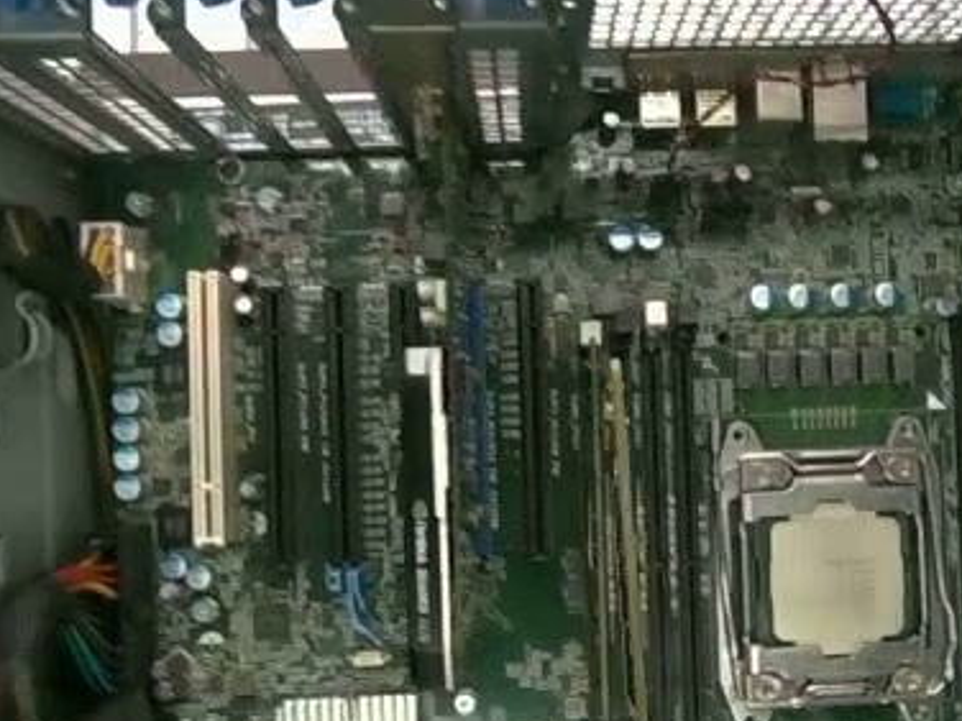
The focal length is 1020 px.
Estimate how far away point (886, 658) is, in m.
0.327
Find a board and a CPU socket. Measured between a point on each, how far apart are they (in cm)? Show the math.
Board: pixel (538, 650), depth ≈ 32.9 cm
CPU socket: pixel (832, 579), depth ≈ 32.6 cm
Gap in the image plane ≈ 9.8 cm
Depth gap = 32.9 - 32.6 = 0.3 cm
Distance = sqrt(gap in the image plane^2 + depth gap^2) = sqrt(9.8^2 + 0.3^2) = 9.8 cm
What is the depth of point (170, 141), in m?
0.307
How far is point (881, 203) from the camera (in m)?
0.340
